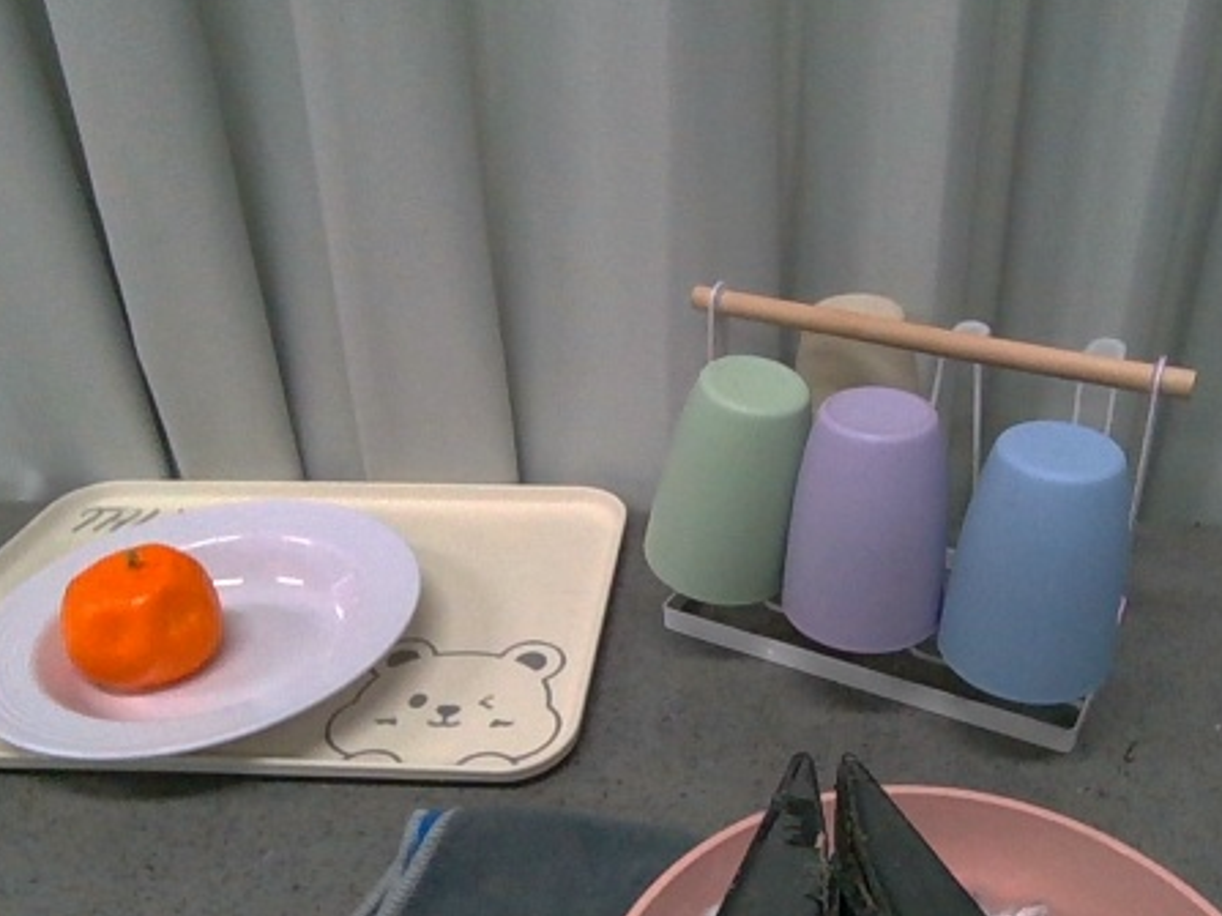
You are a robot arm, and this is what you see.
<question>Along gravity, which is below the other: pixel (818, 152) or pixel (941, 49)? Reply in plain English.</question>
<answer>The one that's lower is pixel (818, 152).</answer>
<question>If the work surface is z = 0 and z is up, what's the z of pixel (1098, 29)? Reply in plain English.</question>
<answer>Pixel (1098, 29) is 30cm above the work surface.</answer>
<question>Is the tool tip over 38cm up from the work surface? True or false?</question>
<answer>false</answer>
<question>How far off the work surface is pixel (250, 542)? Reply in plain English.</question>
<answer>Pixel (250, 542) is 3cm above the work surface.</answer>
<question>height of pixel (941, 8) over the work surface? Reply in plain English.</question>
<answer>Pixel (941, 8) is 31cm above the work surface.</answer>
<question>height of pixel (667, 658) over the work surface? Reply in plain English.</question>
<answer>Pixel (667, 658) is 0cm above the work surface.</answer>
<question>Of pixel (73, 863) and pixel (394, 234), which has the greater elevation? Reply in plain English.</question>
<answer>The one that's higher is pixel (394, 234).</answer>
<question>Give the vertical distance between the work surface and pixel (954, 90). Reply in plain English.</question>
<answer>Pixel (954, 90) is 27cm above the work surface.</answer>
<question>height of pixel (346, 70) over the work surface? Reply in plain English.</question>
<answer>Relative to the work surface, the height of pixel (346, 70) is 28cm.</answer>
